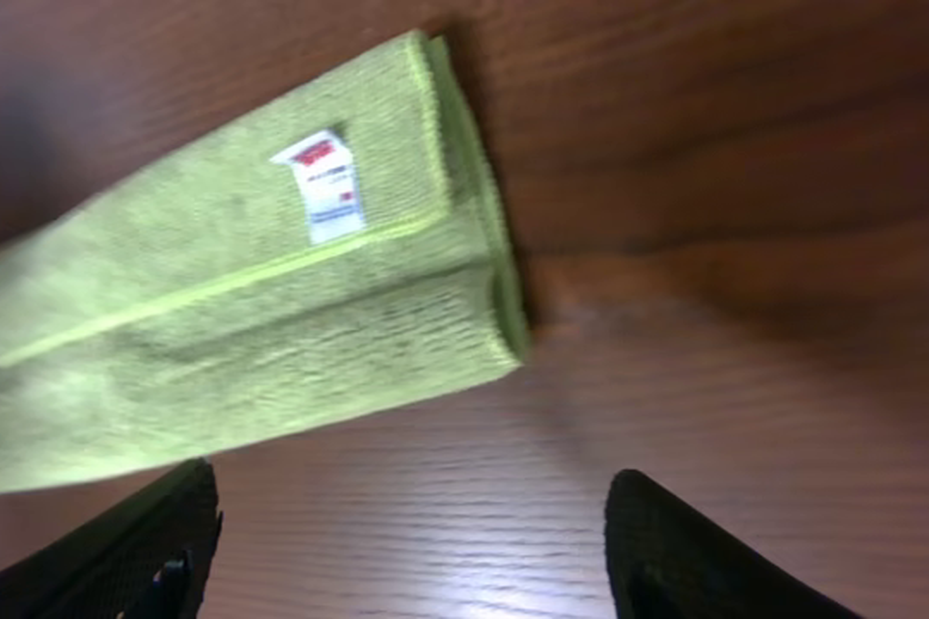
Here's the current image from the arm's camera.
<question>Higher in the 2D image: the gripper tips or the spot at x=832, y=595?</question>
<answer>the gripper tips</answer>
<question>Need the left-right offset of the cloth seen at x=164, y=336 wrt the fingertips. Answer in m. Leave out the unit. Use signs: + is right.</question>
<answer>-0.098</answer>
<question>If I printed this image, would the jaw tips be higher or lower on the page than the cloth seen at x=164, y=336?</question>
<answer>lower</answer>
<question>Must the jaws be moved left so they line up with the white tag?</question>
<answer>yes</answer>
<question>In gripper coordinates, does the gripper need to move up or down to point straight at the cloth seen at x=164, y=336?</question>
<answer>down</answer>
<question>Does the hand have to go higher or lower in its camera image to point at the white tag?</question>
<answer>up</answer>
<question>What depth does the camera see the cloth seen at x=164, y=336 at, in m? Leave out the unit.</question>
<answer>0.220</answer>
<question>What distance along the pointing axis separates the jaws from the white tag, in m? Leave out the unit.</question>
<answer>0.109</answer>
